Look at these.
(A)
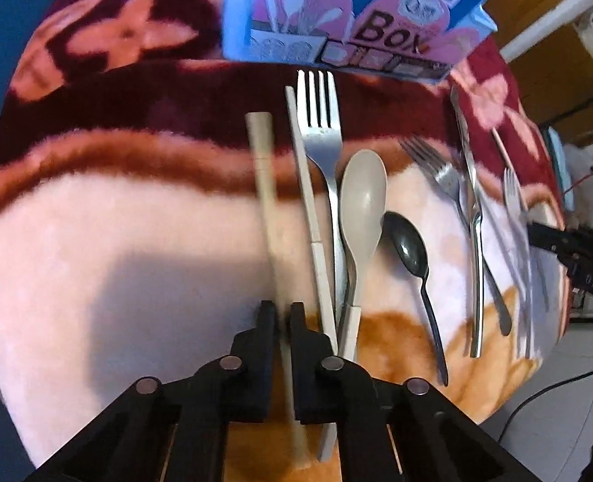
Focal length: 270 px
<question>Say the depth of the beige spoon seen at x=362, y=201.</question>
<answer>133 millimeters</answer>
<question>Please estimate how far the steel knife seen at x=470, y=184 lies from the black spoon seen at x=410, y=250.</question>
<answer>80 millimeters</answer>
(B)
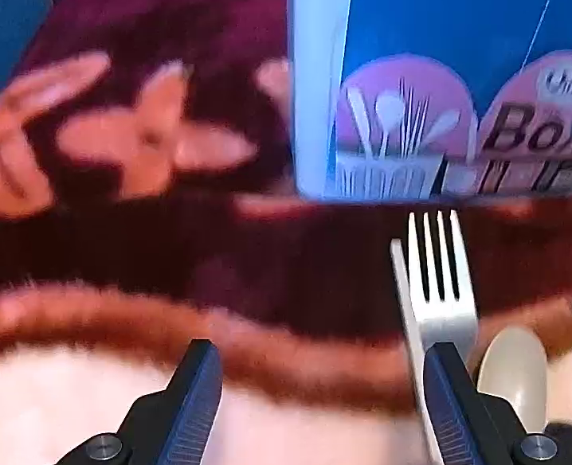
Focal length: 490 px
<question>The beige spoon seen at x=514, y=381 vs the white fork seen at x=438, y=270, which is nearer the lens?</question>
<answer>the beige spoon</answer>
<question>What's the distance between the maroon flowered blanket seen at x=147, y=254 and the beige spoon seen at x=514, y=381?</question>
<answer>142 millimeters</answer>
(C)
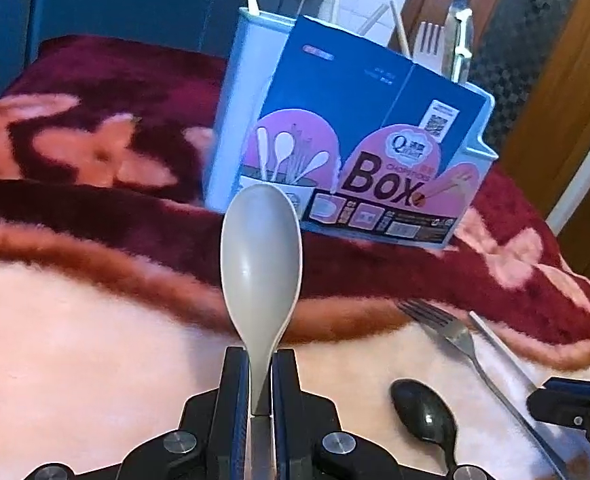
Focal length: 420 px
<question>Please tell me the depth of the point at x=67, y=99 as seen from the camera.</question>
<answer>285 millimeters</answer>
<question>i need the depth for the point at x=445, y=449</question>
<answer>158 millimeters</answer>
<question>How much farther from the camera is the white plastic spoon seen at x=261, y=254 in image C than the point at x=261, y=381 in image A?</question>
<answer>75 millimeters</answer>
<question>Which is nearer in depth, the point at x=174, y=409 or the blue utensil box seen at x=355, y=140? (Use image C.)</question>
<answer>the point at x=174, y=409</answer>
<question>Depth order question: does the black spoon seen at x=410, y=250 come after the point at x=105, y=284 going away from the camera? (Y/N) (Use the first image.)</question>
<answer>Y</answer>
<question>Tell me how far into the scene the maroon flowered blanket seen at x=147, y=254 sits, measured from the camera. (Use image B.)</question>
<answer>188 millimeters</answer>
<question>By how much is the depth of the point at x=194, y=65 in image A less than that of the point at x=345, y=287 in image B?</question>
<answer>51 millimeters</answer>
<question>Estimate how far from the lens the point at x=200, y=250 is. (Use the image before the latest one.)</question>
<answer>189 millimeters</answer>
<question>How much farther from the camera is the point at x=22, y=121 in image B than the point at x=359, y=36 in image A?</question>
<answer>120 millimeters</answer>
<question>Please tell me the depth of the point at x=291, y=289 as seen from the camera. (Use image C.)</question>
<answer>138 millimeters</answer>
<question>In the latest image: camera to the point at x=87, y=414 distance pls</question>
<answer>125 millimeters</answer>
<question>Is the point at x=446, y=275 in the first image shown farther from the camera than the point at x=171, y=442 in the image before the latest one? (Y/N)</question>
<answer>Y</answer>
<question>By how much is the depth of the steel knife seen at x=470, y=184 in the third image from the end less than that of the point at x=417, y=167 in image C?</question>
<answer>84 millimeters</answer>
